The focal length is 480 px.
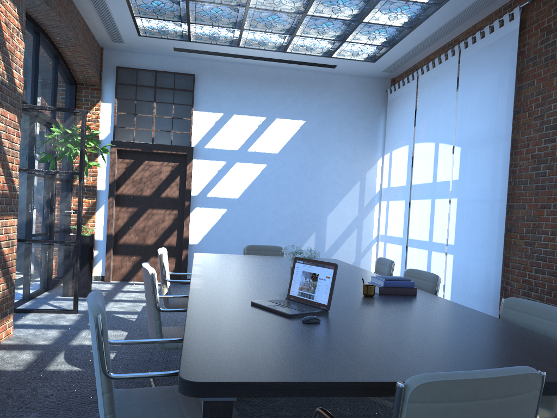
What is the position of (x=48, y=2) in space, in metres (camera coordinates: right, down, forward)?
(-2.58, -2.53, 5.40)

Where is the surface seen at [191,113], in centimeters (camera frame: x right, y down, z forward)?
(-154, -202, 850)

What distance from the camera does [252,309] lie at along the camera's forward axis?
268cm

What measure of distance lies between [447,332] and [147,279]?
2043 mm

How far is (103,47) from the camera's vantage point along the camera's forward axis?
8179mm

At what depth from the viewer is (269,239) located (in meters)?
8.86

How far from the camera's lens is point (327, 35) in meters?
7.11

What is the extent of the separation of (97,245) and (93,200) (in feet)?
2.57

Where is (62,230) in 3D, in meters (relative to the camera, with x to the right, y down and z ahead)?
(-2.59, 0.03, 5.79)

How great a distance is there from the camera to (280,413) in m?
3.27

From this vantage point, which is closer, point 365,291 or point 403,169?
point 365,291

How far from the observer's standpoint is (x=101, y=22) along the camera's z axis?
7081 millimetres

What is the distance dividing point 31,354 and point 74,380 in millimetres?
815

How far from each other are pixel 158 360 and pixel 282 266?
5.00 feet

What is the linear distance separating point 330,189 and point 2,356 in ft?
20.3

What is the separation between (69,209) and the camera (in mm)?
5798

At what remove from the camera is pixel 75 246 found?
5.83m

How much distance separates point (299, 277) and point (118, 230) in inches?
247

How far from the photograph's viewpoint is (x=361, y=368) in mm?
1743

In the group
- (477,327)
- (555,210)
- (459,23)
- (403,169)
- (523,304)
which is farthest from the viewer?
(403,169)

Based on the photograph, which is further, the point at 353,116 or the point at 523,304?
the point at 353,116

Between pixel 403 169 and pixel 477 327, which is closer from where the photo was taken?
pixel 477 327

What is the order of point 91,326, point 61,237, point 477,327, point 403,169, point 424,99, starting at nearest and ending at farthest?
1. point 91,326
2. point 477,327
3. point 61,237
4. point 424,99
5. point 403,169
